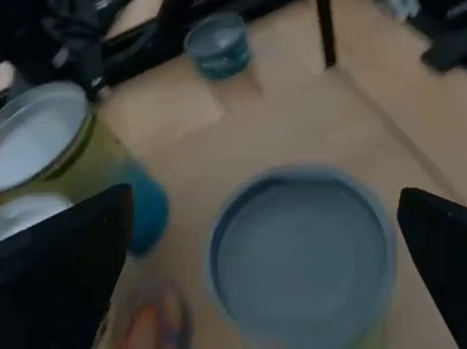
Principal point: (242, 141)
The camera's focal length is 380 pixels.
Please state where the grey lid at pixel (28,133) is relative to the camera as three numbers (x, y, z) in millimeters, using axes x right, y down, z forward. (-105, -4, 186)
